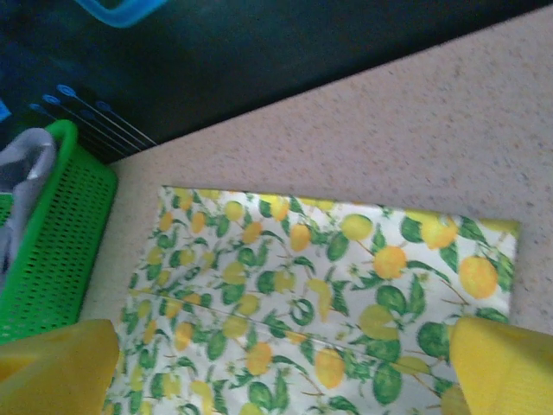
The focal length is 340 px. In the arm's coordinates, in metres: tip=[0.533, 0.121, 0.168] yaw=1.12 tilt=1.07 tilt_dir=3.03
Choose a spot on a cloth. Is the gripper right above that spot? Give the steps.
Cloth: at (271, 304)
Where the gripper would land: (410, 371)
Offset right in the picture ≈ -0.101 m
Offset up in the picture ≈ 0.055 m
Picture right, in the arm's axes = (cos(yaw), sin(yaw)) = (cos(1.12), sin(1.12)) = (0.436, 0.900)
Picture up, in the arm's axes = (-sin(yaw), cos(yaw)) = (-0.900, 0.436)
Move = offset right × picture right + offset up × picture up = -0.101 × (0.436, 0.900) + 0.055 × (-0.900, 0.436) = (-0.094, -0.067) m
Goal = tip + move = (0.533, 0.121) + (-0.094, -0.067) = (0.439, 0.054) m
Distance to move = √((-0.094)² + (-0.067)²) = 0.115 m
Lined up (within 0.02 m)? 0.115 ≥ 0.02, so no
